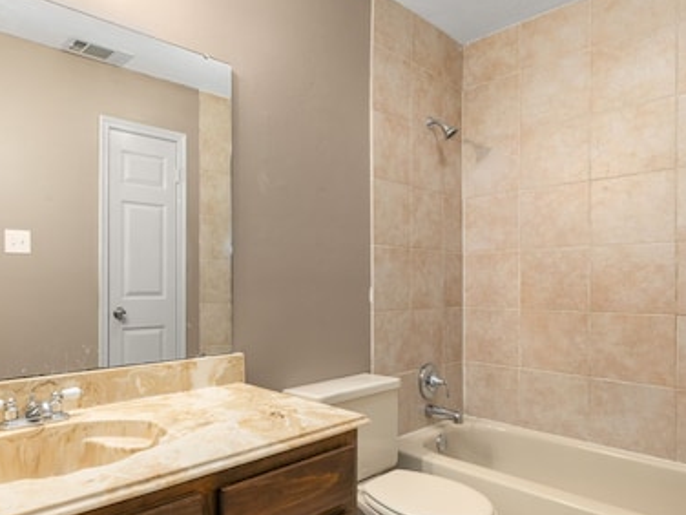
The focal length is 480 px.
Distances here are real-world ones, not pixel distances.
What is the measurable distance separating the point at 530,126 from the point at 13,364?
245 cm

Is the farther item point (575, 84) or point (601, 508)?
point (575, 84)

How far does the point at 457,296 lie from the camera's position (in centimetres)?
272

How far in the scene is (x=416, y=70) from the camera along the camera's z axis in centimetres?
247

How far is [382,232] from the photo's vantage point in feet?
7.31

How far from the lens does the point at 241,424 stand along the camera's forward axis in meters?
1.10

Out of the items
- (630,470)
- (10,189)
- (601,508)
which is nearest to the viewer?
(10,189)

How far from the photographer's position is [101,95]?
1.29 metres

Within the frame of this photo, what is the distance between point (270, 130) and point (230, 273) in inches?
21.7

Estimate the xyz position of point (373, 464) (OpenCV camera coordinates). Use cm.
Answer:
(10, 81, 189)

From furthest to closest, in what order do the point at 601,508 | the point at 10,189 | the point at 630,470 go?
1. the point at 630,470
2. the point at 601,508
3. the point at 10,189

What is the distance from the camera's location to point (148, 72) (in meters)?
1.41

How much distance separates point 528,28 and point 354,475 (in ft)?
7.62

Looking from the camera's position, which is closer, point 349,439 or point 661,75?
point 349,439

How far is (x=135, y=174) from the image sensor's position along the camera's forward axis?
1364 mm

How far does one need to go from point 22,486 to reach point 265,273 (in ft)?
3.60

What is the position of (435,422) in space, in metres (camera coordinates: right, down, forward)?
(0.44, 0.84, 2.51)

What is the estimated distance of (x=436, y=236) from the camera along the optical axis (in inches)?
101

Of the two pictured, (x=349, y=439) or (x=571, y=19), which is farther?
(x=571, y=19)

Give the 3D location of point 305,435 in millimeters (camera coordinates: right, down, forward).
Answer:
(-90, 400, 1063)

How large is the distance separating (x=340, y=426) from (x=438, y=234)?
5.22ft

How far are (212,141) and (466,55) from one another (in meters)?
1.80

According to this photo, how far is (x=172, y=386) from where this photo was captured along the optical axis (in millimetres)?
1373
